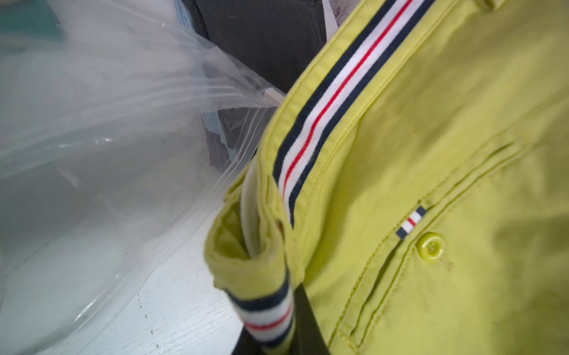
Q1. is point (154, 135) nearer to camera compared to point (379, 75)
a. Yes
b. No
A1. b. No

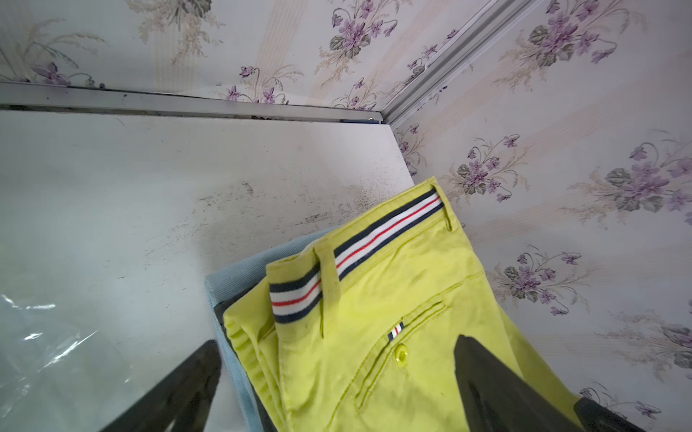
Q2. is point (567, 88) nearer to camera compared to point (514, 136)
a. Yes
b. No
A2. a. Yes

